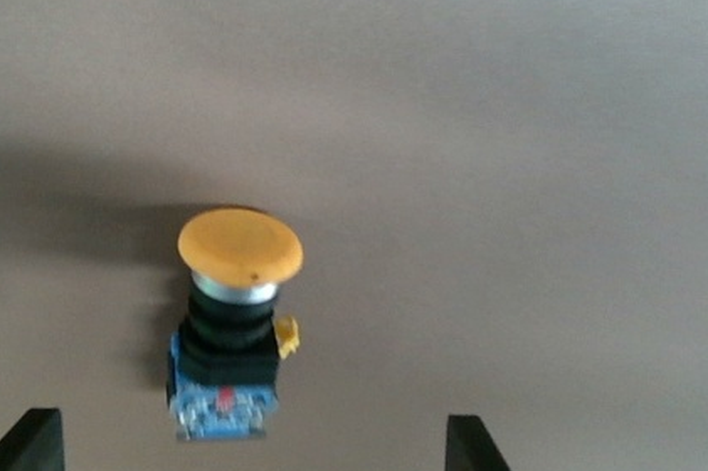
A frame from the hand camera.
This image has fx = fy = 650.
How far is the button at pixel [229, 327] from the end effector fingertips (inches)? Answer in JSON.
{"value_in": 1.7}
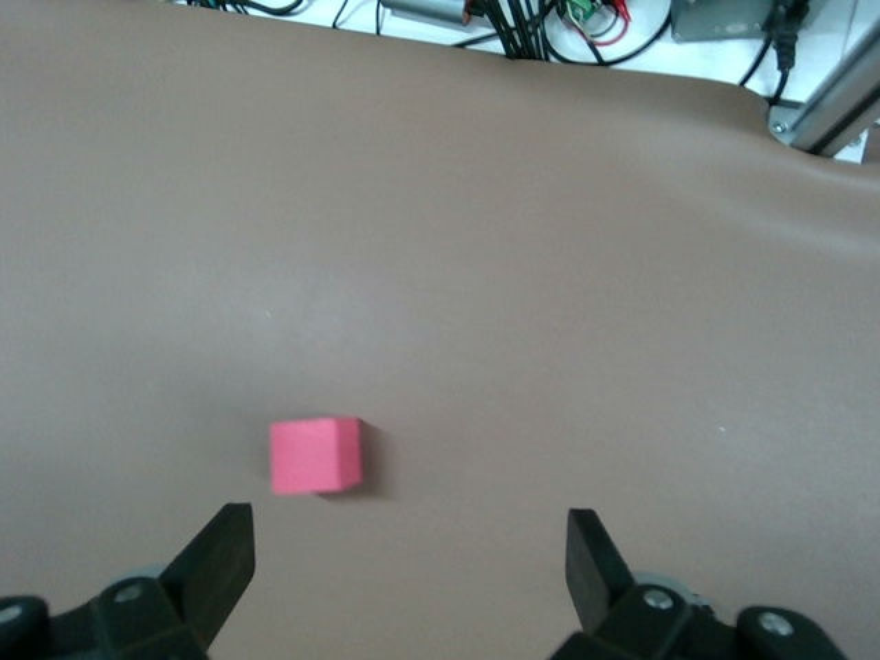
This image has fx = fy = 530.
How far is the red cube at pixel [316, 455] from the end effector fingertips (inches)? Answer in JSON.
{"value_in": 11.6}
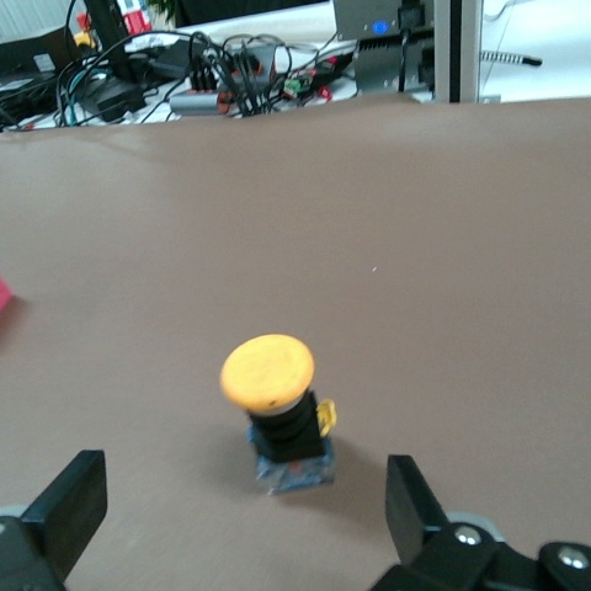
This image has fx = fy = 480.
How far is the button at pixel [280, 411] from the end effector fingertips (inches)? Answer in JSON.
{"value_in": 1.4}
